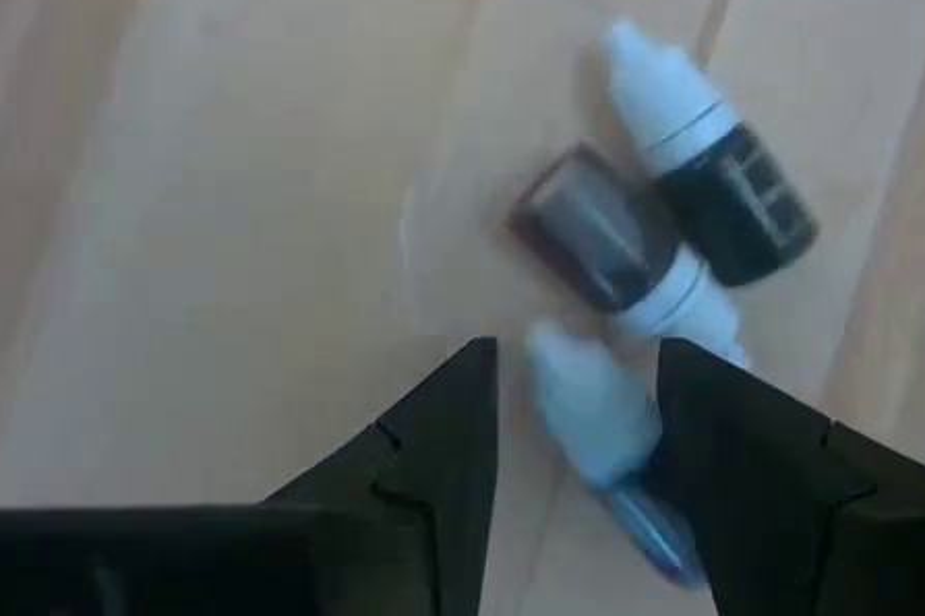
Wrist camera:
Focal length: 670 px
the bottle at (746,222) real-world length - 5 cm.
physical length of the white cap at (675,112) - 3 cm.
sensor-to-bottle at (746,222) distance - 11 cm.
